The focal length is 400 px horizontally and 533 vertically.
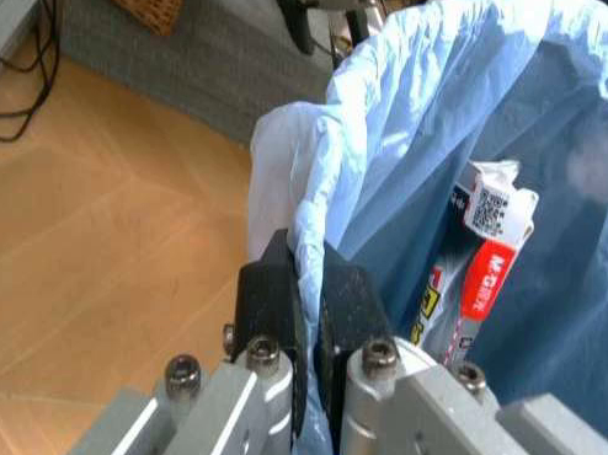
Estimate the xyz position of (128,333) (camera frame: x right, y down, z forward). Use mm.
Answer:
(-344, 155, 736)

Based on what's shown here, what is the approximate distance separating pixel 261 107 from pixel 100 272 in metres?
0.514

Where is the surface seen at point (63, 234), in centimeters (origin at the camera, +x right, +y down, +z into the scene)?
(-47.5, 0.9, 73.6)

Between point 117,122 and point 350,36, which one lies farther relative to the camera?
point 350,36

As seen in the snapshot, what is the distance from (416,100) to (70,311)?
722mm

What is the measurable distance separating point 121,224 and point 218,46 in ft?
1.492

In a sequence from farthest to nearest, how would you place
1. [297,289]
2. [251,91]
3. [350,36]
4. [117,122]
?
[350,36] > [251,91] > [117,122] > [297,289]

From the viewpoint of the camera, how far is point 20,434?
578mm

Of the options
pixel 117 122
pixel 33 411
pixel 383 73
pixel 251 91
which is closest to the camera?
pixel 383 73

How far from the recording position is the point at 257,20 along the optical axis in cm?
118.9

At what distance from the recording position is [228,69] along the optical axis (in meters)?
1.036

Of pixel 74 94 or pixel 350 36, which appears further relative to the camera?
pixel 350 36

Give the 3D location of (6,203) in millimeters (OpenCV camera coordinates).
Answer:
(-565, -35, 698)

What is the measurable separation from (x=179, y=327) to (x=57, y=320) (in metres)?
0.229

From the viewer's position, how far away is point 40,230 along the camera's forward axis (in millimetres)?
714

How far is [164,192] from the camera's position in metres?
0.905

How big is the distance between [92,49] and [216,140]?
33.3 cm

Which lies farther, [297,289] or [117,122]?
[117,122]

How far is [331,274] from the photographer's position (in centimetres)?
10.6

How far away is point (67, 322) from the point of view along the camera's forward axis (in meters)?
0.680

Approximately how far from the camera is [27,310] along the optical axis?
2.135ft

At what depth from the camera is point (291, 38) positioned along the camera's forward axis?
1.250 meters

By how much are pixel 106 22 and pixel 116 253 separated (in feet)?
1.304
